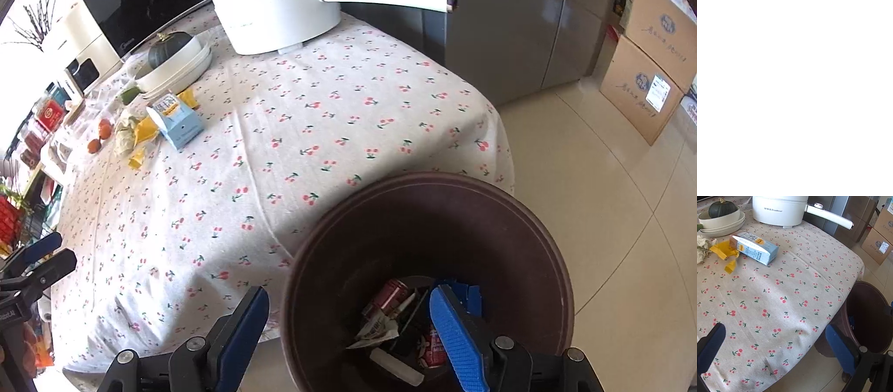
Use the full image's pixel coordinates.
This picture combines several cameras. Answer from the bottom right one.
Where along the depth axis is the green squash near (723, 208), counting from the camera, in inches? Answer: 10.0 inches.
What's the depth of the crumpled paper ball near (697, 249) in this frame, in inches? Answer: 8.6 inches.
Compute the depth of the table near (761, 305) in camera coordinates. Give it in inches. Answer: 8.8 inches.
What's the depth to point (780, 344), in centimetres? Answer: 18.4 centimetres.
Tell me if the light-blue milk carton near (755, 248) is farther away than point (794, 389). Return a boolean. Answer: False
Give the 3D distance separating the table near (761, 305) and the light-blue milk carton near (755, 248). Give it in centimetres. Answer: 12.6 centimetres.
